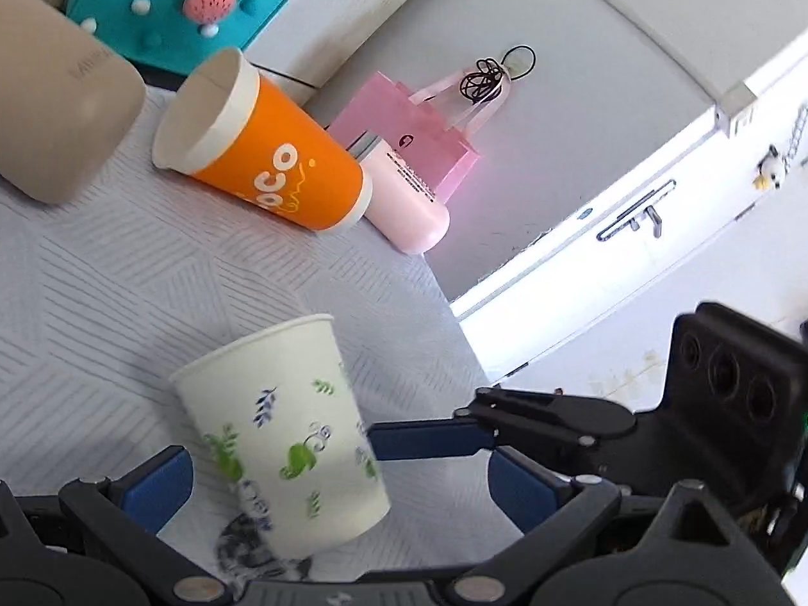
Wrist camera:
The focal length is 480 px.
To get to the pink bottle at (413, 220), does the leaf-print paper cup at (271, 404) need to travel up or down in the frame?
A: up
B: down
A
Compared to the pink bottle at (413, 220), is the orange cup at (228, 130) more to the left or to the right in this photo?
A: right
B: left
B
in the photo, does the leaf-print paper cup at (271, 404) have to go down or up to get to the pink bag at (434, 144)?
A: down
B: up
B
